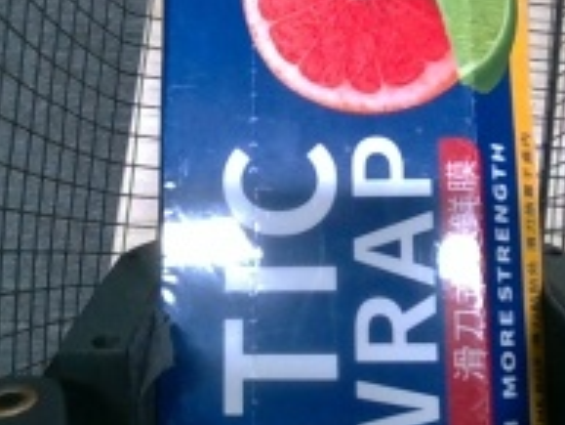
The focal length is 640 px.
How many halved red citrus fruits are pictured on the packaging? One halved red citrus fruit is pictured on the packaging.
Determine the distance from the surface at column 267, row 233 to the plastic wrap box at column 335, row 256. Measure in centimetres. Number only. 0.8
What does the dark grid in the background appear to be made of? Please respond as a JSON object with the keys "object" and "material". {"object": "dark grid", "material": "metal wire"}
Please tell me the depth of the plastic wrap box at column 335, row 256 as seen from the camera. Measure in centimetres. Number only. 6.7
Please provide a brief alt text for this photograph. Blue plastic wrap box against dark wire mesh
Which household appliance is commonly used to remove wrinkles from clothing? A clothes iron
